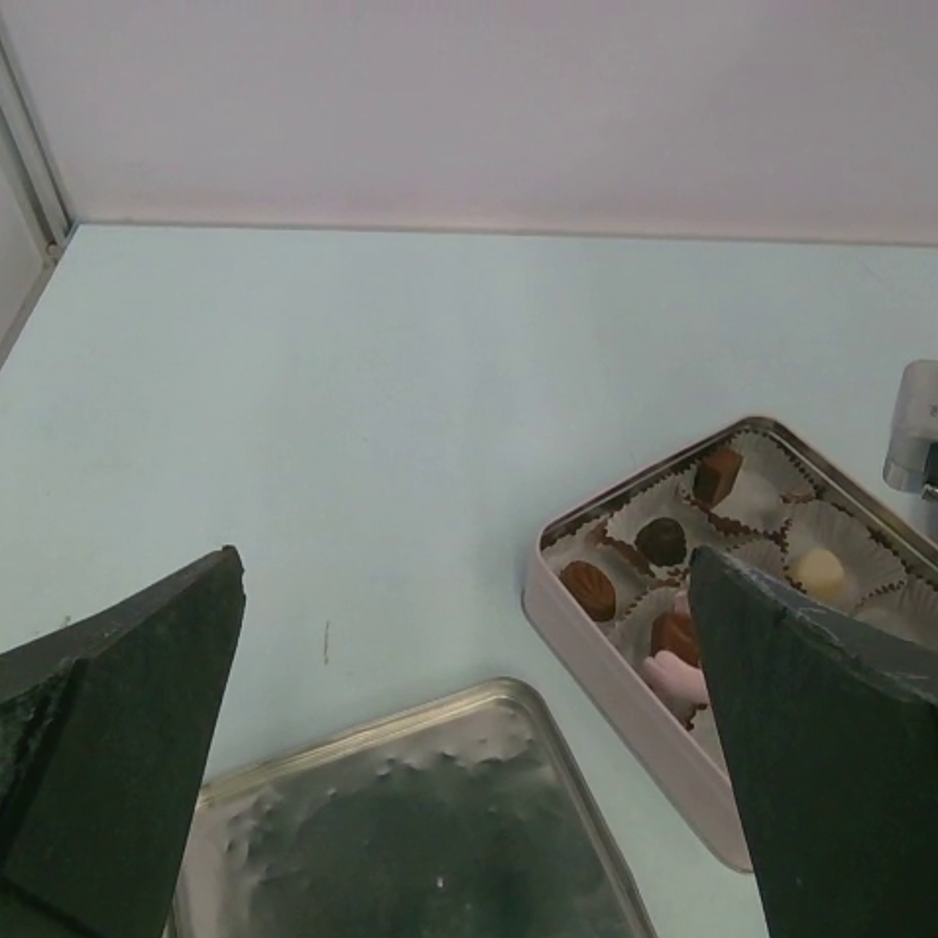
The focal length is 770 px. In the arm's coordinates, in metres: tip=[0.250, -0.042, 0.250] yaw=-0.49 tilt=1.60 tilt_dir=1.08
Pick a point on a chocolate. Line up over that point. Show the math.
Chocolate: pixel (586, 581)
Spot straight below the gripper: (449, 887)
Error right in the image ~ 0.072 m
Error up in the image ~ 0.146 m
Image right, in the arm's axes = (cos(yaw), sin(yaw)) = (cos(-0.49), sin(-0.49)) = (0.882, -0.471)
Image up, in the arm's axes = (-sin(yaw), cos(yaw)) = (0.471, 0.882)
Move = error right * image right + error up * image up = 0.072 * (0.882, -0.471) + 0.146 * (0.471, 0.882) = (0.132, 0.095) m
New position = tip + move = (0.250, -0.042) + (0.132, 0.095) = (0.382, 0.053) m
Length of the move = sqrt(0.132**2 + 0.095**2) = 0.163 m
Already lined up (within 0.02 m)? 0.163 >= 0.02, so no
